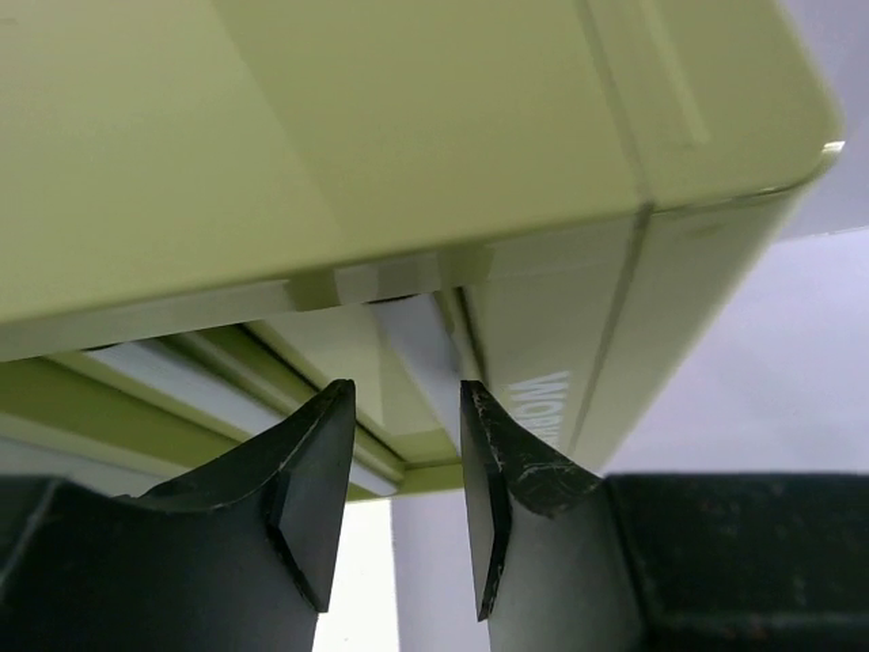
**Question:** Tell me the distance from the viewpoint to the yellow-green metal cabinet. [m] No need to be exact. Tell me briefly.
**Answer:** Looks like 0.09 m.

